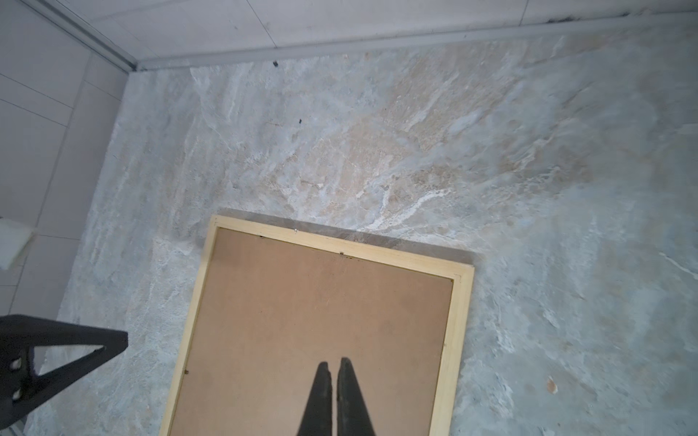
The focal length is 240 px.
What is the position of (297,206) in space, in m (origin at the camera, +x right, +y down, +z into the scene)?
(-0.051, -0.035, 0.320)

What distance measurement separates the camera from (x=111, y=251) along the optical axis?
0.461m

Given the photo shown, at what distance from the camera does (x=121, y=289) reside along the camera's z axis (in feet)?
1.415

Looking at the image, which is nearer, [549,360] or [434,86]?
[549,360]

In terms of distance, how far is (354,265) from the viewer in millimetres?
272

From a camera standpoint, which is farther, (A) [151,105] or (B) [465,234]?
(A) [151,105]

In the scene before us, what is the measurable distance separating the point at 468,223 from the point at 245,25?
1.360 feet

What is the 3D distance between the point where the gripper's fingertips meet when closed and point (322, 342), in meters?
0.194

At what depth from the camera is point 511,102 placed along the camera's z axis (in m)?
0.243

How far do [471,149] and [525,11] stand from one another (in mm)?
139

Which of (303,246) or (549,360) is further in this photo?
(303,246)

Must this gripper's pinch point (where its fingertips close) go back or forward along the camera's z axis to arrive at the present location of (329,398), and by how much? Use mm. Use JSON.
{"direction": "back", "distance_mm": 21}

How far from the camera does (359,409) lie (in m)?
0.069

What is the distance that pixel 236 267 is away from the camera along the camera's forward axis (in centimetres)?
33.4

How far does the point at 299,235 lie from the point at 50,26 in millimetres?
643

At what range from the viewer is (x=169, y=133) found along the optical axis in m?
0.446

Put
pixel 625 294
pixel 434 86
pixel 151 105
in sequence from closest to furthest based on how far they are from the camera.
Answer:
pixel 625 294 < pixel 434 86 < pixel 151 105

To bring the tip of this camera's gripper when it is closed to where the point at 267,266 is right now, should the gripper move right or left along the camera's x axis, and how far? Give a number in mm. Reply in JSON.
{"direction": "left", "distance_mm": 88}

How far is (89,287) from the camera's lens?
471 mm

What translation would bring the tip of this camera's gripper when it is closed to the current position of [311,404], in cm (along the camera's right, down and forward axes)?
(-0.6, -0.4, -2.3)

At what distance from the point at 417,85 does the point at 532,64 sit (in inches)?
4.25

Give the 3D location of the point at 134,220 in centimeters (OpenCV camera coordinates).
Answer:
(-37.0, -2.6, 44.7)

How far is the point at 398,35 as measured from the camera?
0.303 metres

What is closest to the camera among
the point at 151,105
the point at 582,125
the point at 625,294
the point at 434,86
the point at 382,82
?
the point at 625,294

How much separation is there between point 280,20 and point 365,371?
44.1 centimetres

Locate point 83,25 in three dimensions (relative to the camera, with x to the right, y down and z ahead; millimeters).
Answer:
(-491, -383, 475)
